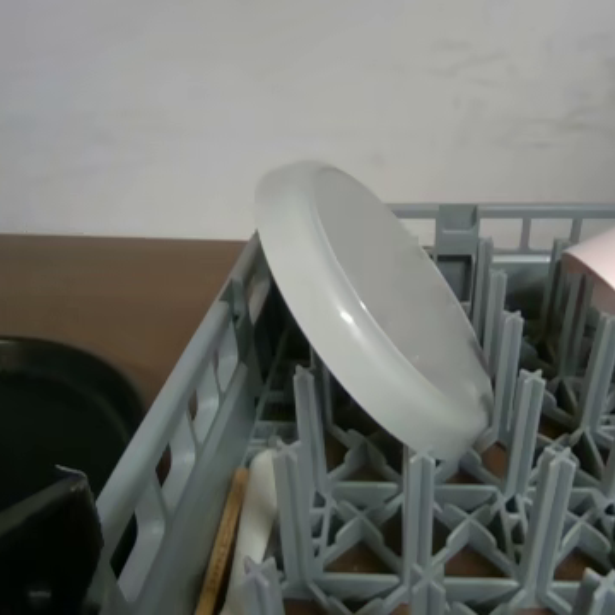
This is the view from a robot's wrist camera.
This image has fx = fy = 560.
| the plate near (373, 308) distance (gripper tips) (centimeters) | 15.8 |
